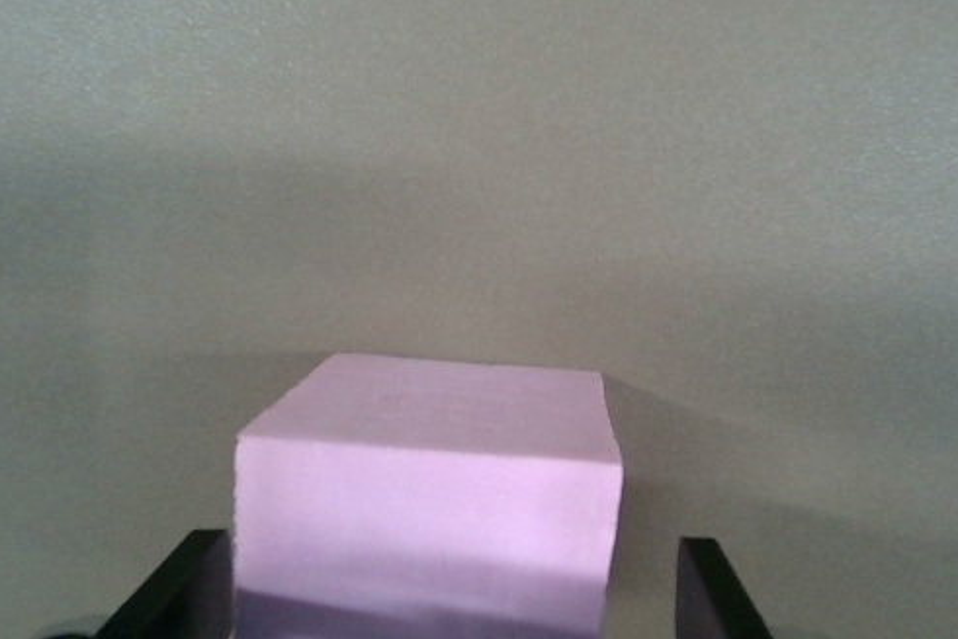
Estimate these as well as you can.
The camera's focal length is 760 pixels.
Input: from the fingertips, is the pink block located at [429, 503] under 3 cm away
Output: No
